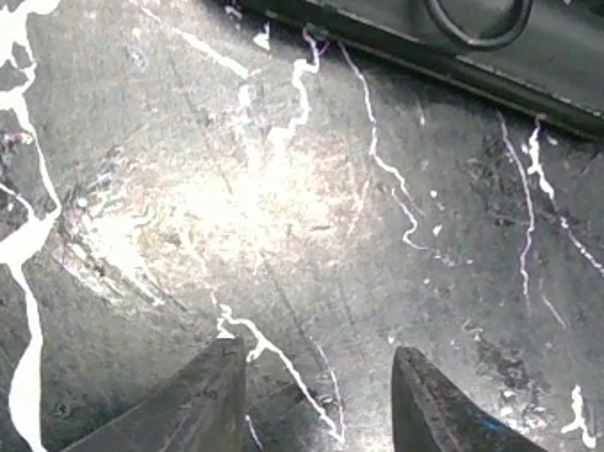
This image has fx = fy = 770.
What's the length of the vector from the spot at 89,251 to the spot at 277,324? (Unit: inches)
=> Around 1.8 in, point to point.
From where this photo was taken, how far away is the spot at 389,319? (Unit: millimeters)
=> I'd estimate 184 mm.
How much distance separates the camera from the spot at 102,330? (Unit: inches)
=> That's 6.7 in.
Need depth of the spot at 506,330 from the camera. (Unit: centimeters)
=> Its depth is about 19.0 cm.
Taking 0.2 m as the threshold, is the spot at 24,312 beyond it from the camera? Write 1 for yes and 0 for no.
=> 0
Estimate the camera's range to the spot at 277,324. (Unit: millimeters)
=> 178 mm or so.
